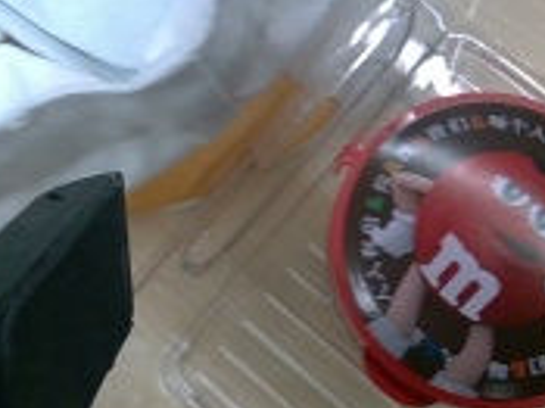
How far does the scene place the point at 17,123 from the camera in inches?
4.46

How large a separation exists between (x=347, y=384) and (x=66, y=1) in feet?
0.512

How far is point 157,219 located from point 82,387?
137mm

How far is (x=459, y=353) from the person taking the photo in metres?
0.127

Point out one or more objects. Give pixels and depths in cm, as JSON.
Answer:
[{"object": "round red tin", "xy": [487, 247], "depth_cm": 12.9}]

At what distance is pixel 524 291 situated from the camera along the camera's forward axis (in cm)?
12.7

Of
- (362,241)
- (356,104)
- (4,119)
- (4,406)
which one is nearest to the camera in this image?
(4,406)

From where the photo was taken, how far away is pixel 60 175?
13.6cm

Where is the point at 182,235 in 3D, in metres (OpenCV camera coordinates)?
(-0.028, 0.010, 0.219)

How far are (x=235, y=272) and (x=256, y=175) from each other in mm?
32

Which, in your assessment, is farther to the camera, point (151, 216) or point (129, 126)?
point (151, 216)

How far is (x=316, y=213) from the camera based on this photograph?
21.7 centimetres

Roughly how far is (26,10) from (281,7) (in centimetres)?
12.7

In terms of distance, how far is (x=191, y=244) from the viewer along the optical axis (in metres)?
0.218

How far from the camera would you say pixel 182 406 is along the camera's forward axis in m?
0.208

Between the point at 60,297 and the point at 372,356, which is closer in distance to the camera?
the point at 60,297

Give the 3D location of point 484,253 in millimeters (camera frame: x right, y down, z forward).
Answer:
(41, 10, 129)

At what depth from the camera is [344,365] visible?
207 millimetres
